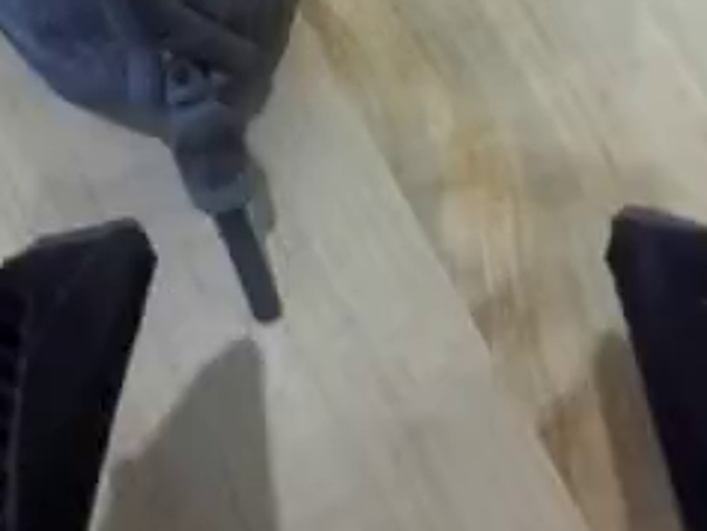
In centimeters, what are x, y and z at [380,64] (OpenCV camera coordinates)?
(0.8, -5.8, 31.0)

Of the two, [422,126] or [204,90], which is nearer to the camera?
[204,90]

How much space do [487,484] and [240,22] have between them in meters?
0.14

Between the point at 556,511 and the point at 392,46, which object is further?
the point at 392,46

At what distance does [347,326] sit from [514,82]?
0.09 m

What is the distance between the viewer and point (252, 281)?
0.29 meters

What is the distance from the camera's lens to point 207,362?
0.961 ft

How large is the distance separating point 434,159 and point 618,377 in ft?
0.25

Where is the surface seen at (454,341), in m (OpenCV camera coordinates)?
(0.027, 0.020, 0.294)

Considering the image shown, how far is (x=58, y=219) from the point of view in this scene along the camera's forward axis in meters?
0.30

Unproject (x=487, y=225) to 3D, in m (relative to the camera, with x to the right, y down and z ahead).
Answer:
(0.037, -0.011, 0.300)

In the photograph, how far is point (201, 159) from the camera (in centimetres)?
27.2

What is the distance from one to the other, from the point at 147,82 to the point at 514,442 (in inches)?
5.20

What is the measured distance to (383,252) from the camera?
29.9 cm

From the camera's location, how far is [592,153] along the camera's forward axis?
0.998 feet

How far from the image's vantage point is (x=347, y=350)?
0.29 metres

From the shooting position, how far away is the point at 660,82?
0.31 meters

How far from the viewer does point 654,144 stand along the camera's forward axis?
0.30 meters

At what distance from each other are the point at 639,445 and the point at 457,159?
0.09m

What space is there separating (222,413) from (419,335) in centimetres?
5.6
